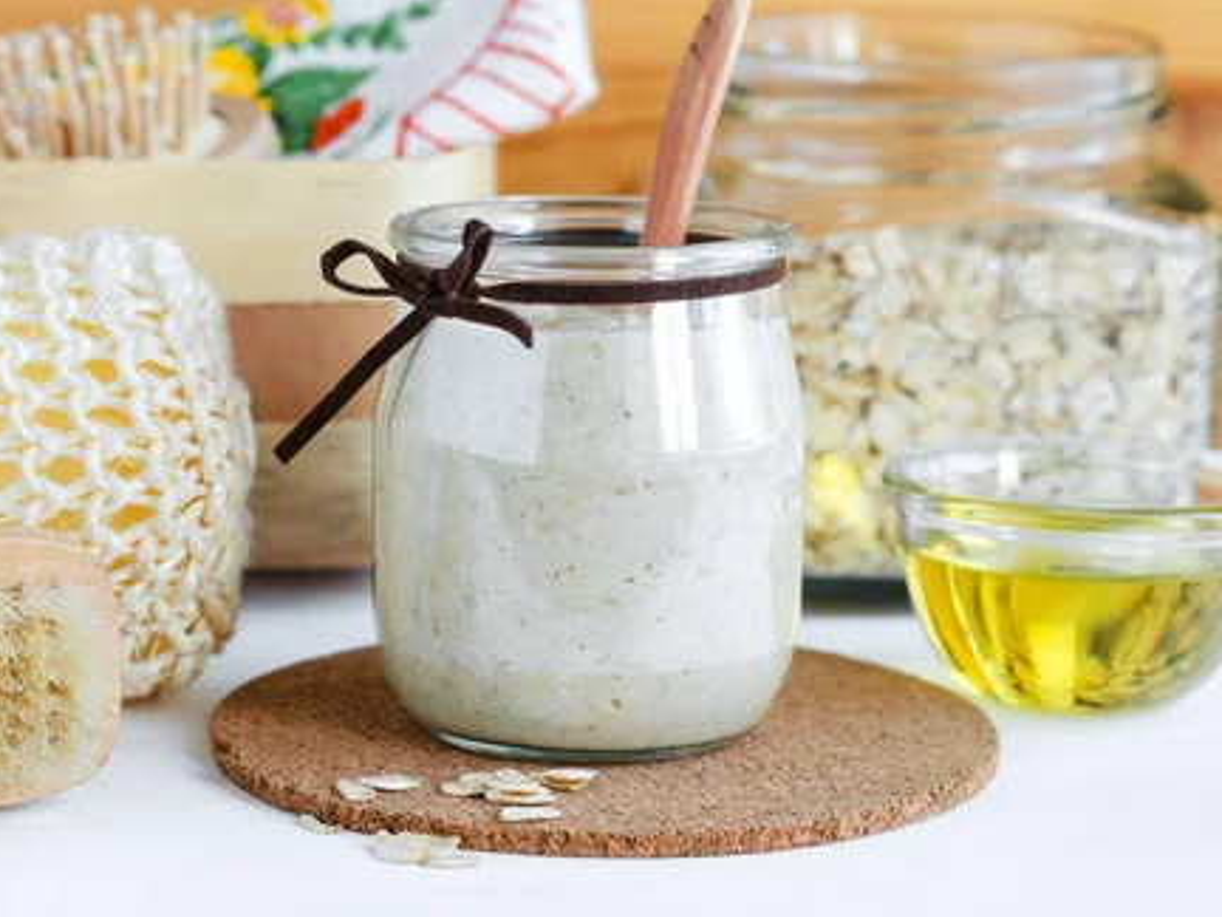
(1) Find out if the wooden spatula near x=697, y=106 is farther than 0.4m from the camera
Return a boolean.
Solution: True
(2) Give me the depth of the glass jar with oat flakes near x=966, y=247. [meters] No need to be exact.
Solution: 0.63m
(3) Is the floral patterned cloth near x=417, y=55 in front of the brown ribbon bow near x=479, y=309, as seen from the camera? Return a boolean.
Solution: False
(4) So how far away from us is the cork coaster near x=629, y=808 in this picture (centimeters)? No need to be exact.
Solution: 52cm
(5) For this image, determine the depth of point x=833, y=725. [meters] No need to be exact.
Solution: 0.57m
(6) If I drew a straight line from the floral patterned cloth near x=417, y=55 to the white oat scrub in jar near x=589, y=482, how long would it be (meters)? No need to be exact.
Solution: 0.17m
